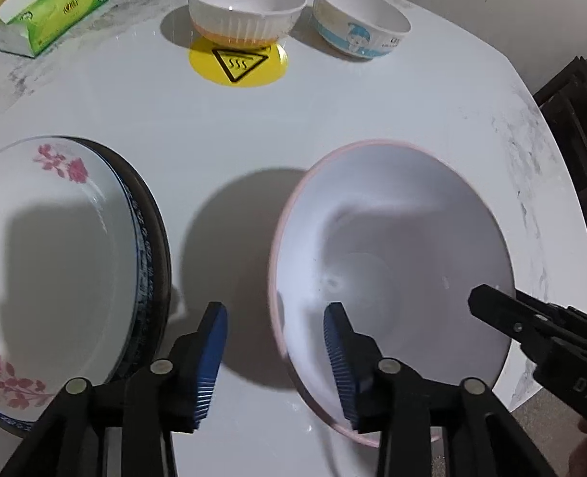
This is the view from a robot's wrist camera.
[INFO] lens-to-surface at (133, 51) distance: 22 cm
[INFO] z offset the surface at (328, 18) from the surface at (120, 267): 11 cm
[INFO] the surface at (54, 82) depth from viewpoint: 18 cm
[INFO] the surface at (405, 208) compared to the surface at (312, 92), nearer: the surface at (405, 208)
